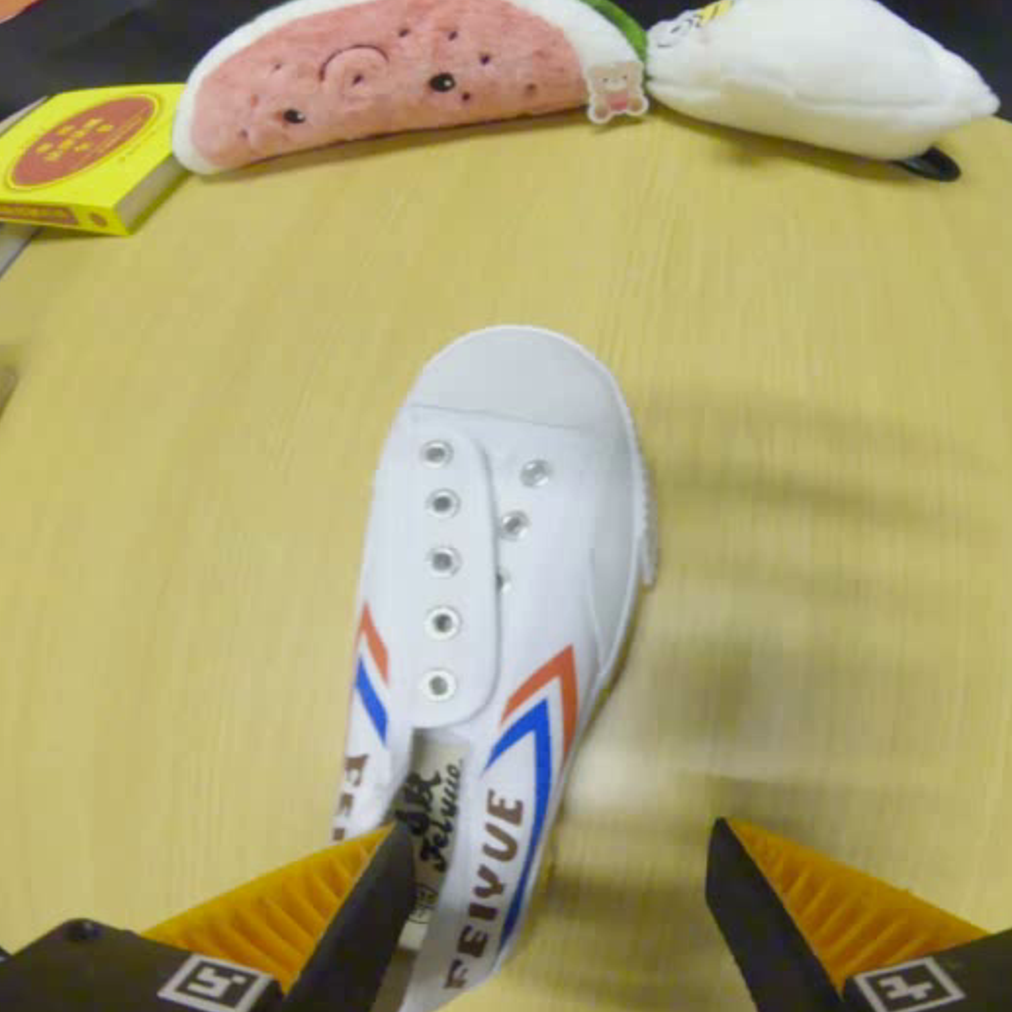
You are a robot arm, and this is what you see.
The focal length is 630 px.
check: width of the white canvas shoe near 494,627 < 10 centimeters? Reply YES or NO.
YES

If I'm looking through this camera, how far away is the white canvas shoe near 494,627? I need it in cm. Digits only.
16.1

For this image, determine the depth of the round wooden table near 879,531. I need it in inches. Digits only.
8.2

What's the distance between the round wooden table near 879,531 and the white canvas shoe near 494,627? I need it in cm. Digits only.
14.1

